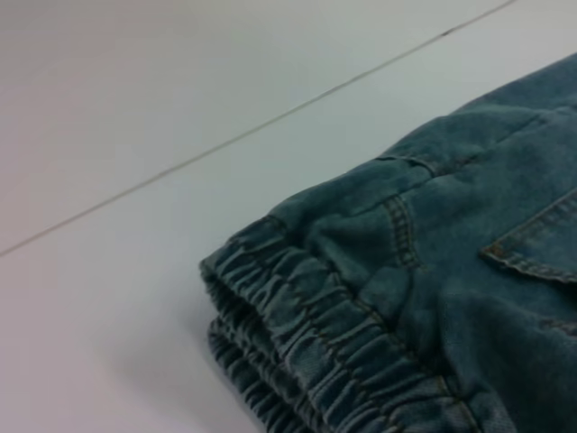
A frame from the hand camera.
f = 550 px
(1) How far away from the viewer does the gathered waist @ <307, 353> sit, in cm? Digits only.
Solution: 21.8
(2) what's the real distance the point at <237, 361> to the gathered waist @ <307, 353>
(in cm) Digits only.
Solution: 4.1
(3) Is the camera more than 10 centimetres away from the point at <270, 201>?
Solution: Yes
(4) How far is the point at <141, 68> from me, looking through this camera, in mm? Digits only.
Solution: 474
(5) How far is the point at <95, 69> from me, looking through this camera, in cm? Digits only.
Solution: 47.9
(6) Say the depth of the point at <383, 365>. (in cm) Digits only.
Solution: 21.6
